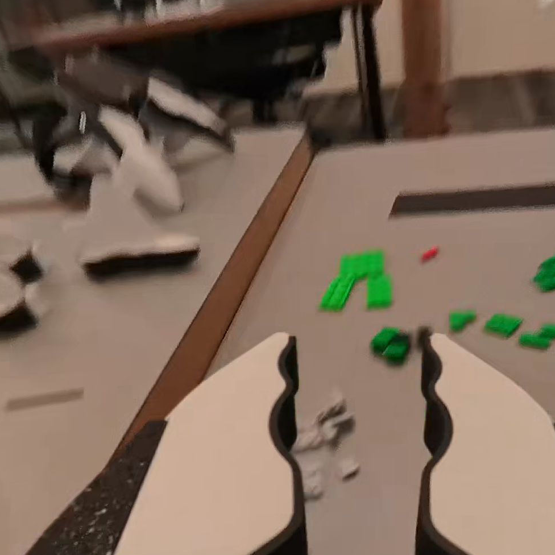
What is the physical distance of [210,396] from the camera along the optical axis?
10.1 centimetres

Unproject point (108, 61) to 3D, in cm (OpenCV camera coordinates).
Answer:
(-13.8, -17.8, 48.3)

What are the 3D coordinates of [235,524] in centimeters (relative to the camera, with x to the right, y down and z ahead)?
(-0.7, 3.9, 6.8)

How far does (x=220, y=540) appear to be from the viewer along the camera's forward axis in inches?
2.58

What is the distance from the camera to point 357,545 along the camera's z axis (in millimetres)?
163

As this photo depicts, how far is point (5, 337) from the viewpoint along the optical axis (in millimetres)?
307

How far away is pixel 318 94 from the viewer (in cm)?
389.6

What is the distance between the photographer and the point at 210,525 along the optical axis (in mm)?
68

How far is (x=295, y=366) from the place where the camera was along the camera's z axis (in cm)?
12.0

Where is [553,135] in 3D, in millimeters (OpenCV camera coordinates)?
(292, -145, 477)

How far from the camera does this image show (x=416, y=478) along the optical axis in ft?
0.597

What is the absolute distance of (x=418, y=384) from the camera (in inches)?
9.03
